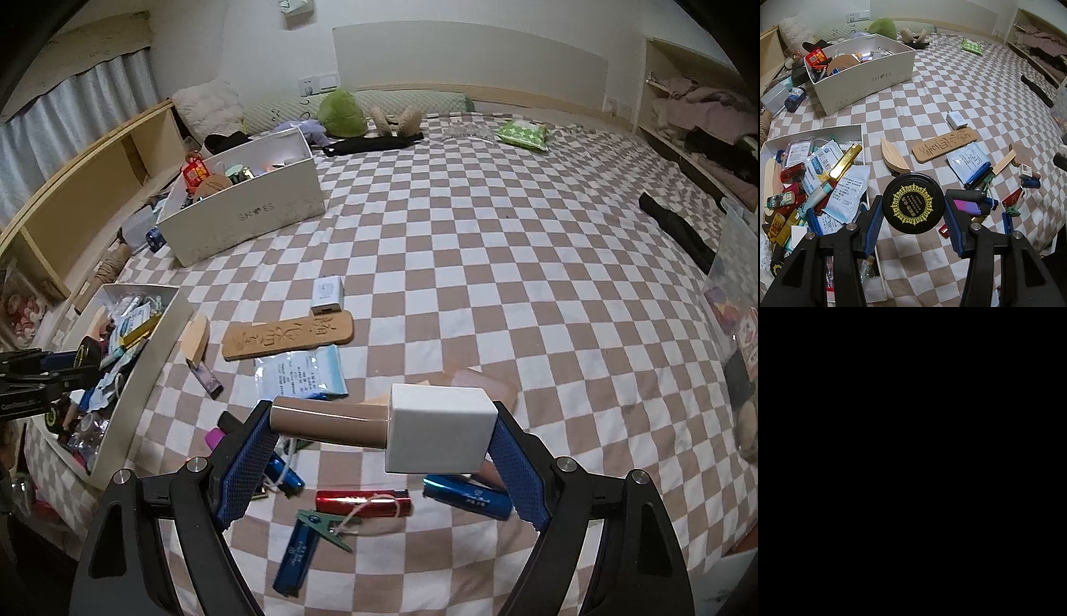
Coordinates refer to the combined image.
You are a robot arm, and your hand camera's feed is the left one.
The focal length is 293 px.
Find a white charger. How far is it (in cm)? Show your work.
Position in the image: (329, 295)
Edge pixels: (312, 295), (344, 295)
Apparent span = 344 - 312 = 32 px
Real span: about 3.8 cm
Distance from the camera = focal length * real span / apparent span = 293 * 3.8 / 32 = 34.8 cm
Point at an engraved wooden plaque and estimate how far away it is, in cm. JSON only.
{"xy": [289, 335], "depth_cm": 32.8}
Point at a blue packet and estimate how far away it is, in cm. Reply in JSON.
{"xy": [304, 372], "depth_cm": 29.0}
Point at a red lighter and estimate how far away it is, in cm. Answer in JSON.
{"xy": [360, 498], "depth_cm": 21.2}
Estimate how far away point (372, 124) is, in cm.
80.2
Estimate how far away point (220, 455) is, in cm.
7.2
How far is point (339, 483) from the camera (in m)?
0.230
